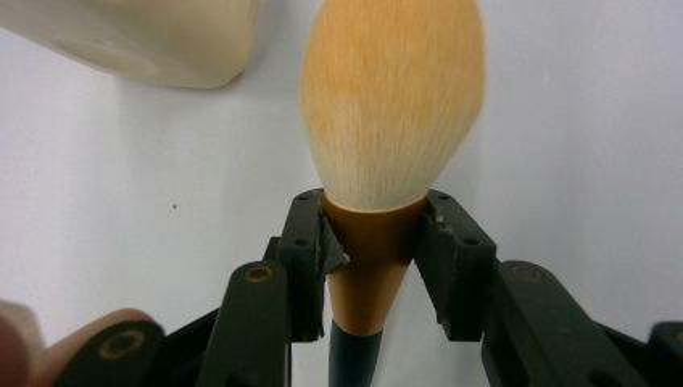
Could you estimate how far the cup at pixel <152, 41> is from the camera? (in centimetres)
11.3 cm
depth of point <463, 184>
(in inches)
5.9 in
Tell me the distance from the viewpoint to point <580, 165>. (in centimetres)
14.5 cm
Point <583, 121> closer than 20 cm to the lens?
Yes
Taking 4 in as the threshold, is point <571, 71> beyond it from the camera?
Yes
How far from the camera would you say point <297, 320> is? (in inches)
3.0 in
